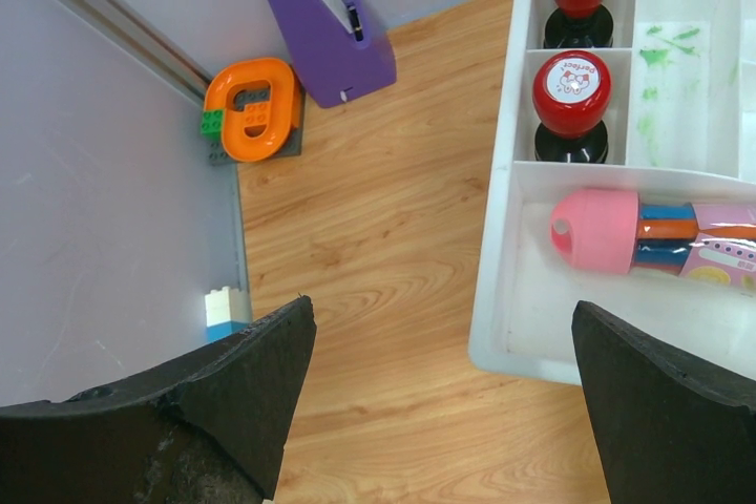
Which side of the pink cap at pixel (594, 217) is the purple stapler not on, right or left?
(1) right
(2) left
1
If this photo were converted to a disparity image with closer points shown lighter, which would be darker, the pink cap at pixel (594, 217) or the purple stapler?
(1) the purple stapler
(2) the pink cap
1
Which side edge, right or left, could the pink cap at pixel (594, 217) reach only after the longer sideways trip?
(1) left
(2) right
1
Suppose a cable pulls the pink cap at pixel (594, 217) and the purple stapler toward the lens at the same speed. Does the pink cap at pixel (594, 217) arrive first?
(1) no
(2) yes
2
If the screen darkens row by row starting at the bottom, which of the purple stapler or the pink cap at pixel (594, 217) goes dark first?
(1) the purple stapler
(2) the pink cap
2
